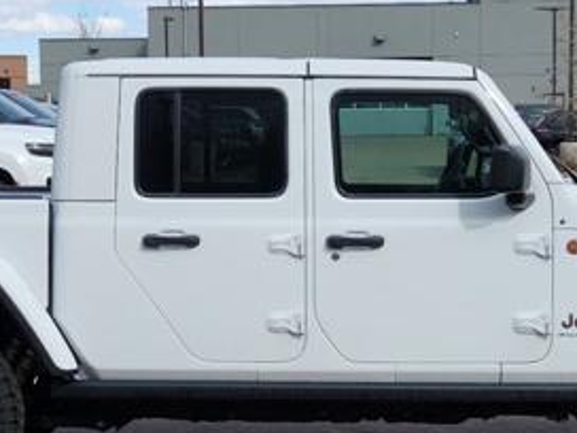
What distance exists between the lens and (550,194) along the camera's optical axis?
5.91 meters

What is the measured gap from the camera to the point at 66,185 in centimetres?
596

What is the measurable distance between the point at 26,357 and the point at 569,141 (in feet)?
95.7

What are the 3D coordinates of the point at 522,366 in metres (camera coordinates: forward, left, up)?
(5.91, -0.98, -0.62)

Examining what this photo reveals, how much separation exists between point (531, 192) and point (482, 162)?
0.78 feet

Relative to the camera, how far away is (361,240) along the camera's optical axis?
19.2ft

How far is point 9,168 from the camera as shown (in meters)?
13.0

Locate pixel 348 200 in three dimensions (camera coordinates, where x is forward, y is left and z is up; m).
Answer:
(5.91, -0.25, 0.07)

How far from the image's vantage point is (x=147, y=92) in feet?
19.7

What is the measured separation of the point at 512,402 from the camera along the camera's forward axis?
5.92 metres

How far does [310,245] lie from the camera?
589 centimetres

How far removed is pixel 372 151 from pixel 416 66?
0.43m

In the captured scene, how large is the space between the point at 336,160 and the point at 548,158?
0.90 metres

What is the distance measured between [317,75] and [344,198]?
541 mm

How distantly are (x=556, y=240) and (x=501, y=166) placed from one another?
1.39 feet

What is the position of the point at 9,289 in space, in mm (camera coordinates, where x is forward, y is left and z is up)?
(5837, 1146, -301)

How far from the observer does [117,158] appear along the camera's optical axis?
5.95m

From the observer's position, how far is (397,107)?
6.02m
